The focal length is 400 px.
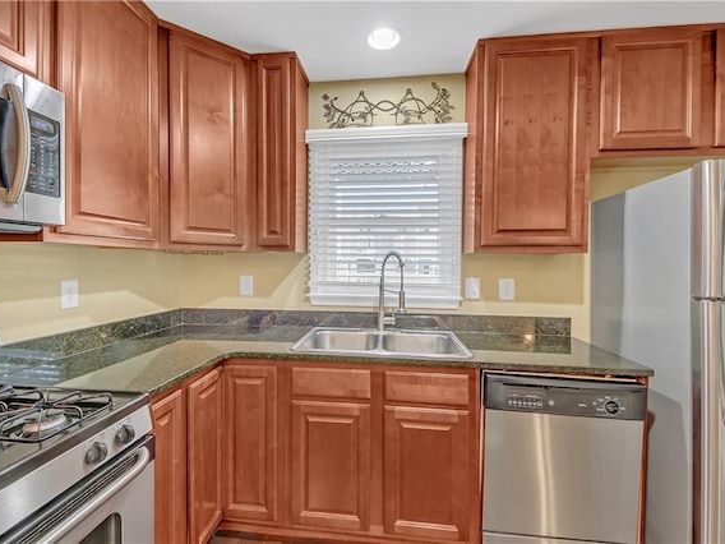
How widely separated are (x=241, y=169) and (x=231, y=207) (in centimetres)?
21

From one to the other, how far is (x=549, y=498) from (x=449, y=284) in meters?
1.11

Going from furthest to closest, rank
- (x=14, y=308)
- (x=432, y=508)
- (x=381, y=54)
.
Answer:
(x=381, y=54), (x=432, y=508), (x=14, y=308)

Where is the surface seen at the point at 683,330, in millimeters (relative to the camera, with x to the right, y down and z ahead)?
(1168, 212, 1483)

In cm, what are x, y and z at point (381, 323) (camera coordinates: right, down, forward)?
(10, 29, 220)

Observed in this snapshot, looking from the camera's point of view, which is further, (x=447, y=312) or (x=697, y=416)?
(x=447, y=312)

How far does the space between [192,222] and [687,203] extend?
2045 millimetres

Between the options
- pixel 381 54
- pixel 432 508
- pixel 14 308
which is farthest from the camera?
pixel 381 54

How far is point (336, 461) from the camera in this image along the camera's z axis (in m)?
1.77

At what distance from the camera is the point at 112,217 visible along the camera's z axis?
150cm

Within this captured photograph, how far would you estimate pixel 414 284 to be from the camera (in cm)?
232

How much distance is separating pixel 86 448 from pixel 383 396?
111cm

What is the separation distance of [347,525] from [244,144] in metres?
1.91

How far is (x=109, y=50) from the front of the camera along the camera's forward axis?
1.48 m

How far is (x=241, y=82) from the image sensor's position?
2.05 m

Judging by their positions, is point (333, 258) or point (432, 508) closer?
point (432, 508)

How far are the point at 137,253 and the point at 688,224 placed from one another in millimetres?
2480

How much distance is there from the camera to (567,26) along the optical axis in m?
1.87

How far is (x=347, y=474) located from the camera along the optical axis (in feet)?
5.81

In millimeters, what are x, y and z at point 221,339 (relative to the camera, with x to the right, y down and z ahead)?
(-746, 354, 2064)

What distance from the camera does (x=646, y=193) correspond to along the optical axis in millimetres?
1707

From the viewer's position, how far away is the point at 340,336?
7.49ft

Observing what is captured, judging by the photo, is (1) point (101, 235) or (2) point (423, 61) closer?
(1) point (101, 235)
